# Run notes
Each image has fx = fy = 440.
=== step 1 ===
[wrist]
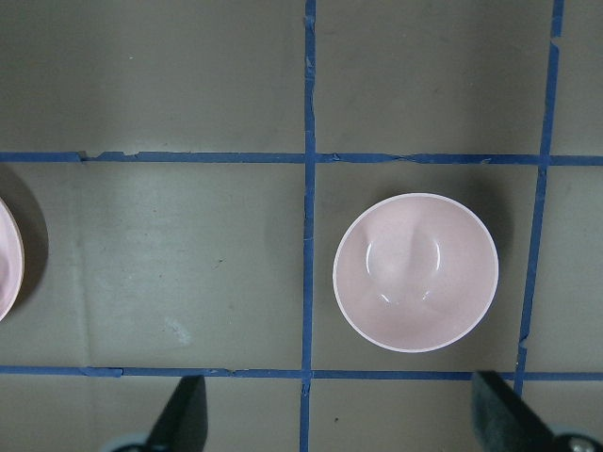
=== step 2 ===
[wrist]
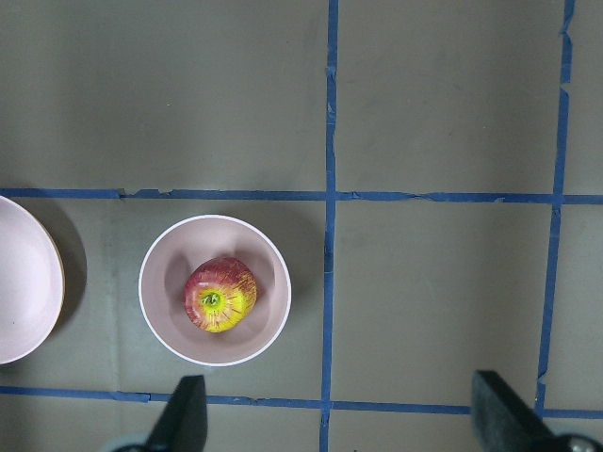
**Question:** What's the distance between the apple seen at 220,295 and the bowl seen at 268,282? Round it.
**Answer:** 8 cm

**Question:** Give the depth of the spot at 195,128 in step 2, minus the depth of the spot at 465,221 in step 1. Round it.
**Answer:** 7 cm

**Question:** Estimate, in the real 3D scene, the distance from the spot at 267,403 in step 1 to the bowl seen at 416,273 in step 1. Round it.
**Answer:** 22 cm

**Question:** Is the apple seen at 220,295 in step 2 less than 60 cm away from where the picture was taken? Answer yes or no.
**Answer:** yes

